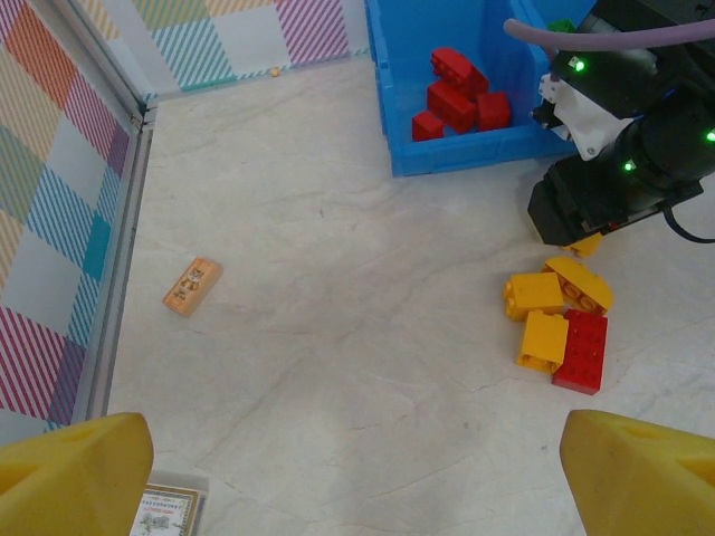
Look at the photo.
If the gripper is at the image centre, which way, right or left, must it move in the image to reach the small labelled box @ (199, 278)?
left
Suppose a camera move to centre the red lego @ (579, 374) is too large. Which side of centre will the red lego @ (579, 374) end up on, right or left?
left
